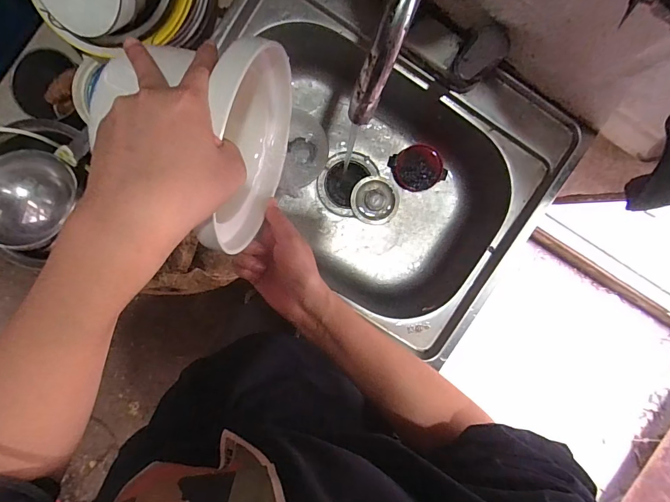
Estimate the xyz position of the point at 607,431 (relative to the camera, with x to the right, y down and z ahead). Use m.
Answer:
(0.956, 0.633, 1.398)

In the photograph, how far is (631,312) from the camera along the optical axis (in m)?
1.38

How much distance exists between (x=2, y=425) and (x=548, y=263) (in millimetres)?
1472

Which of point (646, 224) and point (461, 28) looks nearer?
point (461, 28)

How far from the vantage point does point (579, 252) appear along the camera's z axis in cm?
133.2

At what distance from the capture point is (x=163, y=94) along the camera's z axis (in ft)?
0.76

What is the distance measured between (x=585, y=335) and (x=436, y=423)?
133.8 cm

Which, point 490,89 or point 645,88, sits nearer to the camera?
point 645,88

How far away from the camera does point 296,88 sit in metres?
0.68

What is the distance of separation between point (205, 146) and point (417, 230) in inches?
20.99

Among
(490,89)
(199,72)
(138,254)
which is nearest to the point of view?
(138,254)

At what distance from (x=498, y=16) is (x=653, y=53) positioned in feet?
0.52

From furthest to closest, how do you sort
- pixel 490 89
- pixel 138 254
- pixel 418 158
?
pixel 418 158
pixel 490 89
pixel 138 254

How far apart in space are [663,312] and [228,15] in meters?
1.55

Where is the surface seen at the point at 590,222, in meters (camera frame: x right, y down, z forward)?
(1.131, -0.125, 1.764)

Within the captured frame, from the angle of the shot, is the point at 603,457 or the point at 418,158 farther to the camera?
the point at 603,457

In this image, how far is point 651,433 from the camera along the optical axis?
1.39 meters

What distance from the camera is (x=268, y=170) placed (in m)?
0.43

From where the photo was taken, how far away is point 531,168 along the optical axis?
0.57 metres

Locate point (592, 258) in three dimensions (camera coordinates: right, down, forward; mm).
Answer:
(861, 24, 1333)

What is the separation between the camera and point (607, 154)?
2.045ft

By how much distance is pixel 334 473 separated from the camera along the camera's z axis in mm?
245

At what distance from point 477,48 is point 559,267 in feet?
3.75
